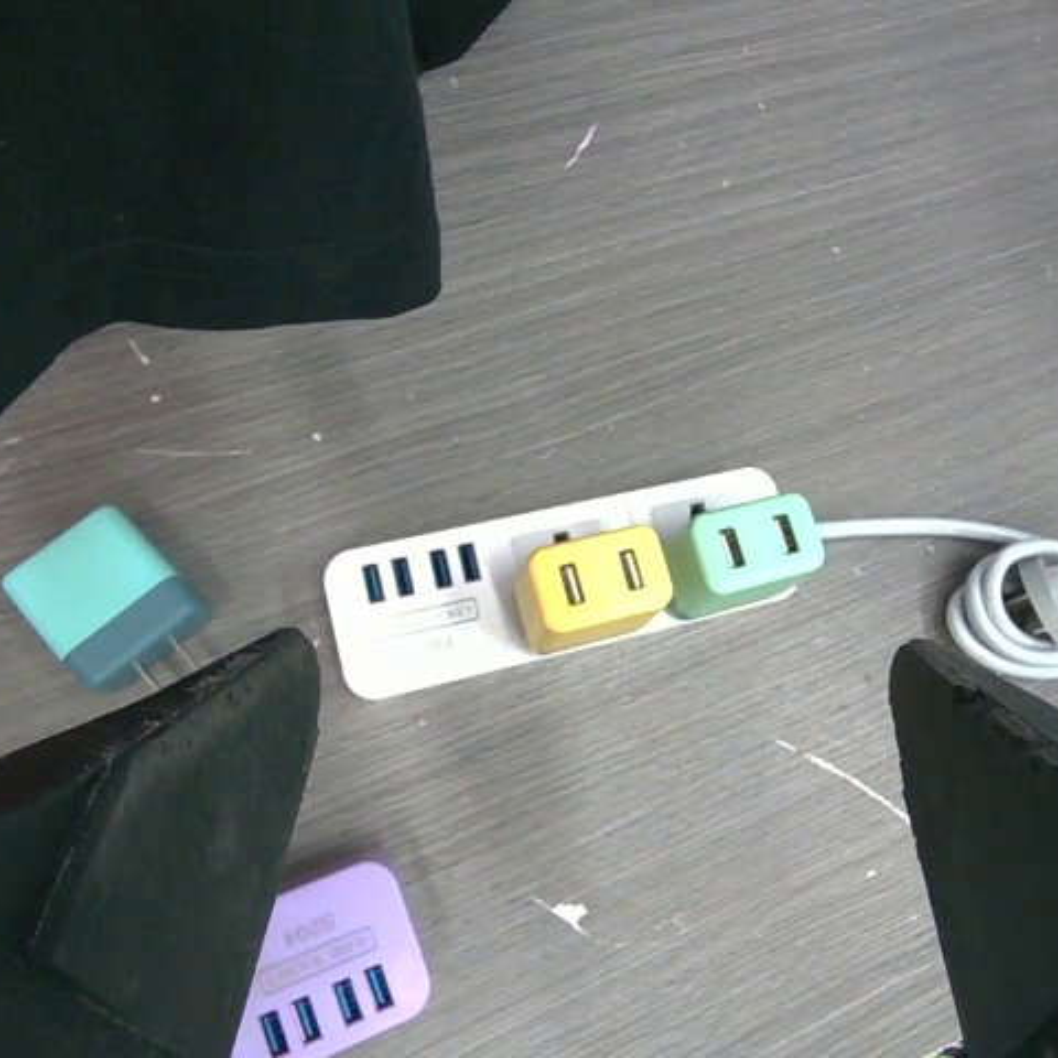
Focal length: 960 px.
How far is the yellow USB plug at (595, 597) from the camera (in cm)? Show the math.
Physical span ~ 2.9 cm
Edges: (581, 538), (605, 637)
Span in the image = sqrt((605 - 581)**2 + (637 - 538)**2) = 102 px
Depth = focal length * physical span / span in the image = 960 * 2.9 / 102 = 27.3 cm
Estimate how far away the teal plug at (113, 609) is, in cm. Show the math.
Physical span ~ 4.7 cm
Edges: (57, 539), (155, 661)
Span in the image = sqrt((155 - 57)**2 + (661 - 539)**2) = 156 px
Depth = focal length * physical span / span in the image = 960 * 4.7 / 156 = 28.9 cm
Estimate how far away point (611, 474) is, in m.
0.36
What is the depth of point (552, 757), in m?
0.34
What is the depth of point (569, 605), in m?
0.27
